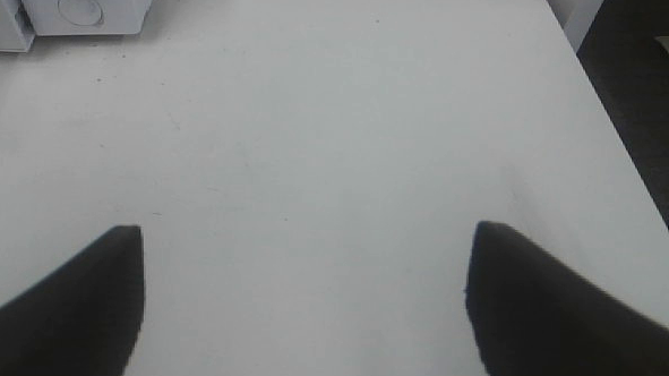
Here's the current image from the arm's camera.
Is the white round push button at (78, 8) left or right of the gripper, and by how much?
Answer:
Left: 7.4 in
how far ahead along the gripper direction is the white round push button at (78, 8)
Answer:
About 15.6 in
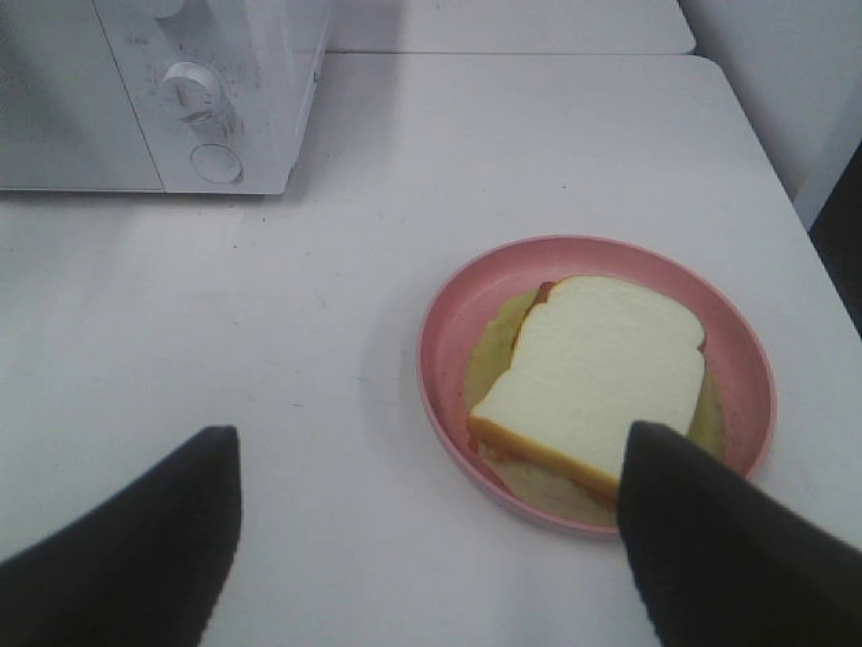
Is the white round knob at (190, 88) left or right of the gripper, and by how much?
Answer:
Left: 5.8 in
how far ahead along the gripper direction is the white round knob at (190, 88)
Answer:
About 14.0 in
